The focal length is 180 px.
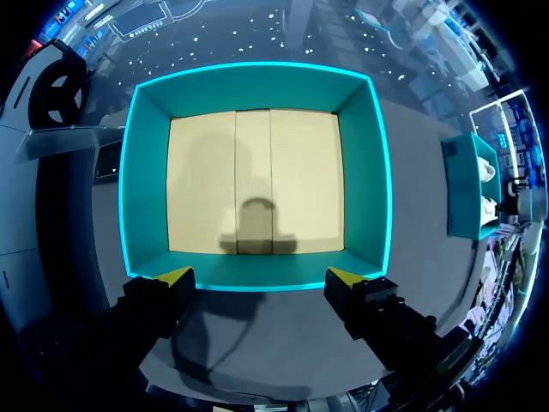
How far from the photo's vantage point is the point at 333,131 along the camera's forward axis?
33.1 centimetres

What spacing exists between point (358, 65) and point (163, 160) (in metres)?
0.536

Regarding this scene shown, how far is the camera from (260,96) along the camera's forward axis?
278 millimetres

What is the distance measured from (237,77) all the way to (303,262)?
30.7cm

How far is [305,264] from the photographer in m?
0.269

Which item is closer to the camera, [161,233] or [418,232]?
[161,233]

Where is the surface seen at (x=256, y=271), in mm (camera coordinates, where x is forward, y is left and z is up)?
(245, 16, -94)

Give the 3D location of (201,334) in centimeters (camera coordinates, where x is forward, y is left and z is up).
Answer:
(33.4, 16.1, -30.9)

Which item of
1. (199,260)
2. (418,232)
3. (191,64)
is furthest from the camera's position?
(418,232)

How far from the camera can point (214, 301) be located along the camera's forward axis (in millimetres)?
334

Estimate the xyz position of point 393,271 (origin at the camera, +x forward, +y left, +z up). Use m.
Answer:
(0.348, -0.308, -0.163)

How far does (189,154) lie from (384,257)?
14.82 inches

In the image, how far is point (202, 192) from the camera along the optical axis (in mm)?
327

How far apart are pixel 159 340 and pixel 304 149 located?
60.6cm

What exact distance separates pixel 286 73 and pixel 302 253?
0.310 m

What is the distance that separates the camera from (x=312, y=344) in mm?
343

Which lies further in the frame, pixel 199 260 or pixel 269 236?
pixel 269 236

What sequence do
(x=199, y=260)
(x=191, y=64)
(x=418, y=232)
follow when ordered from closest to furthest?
1. (x=199, y=260)
2. (x=191, y=64)
3. (x=418, y=232)

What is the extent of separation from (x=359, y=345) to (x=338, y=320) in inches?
6.07

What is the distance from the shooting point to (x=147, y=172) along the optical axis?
254mm

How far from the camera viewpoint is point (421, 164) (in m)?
0.347

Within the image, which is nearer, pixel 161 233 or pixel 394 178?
pixel 161 233

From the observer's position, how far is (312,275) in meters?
0.226
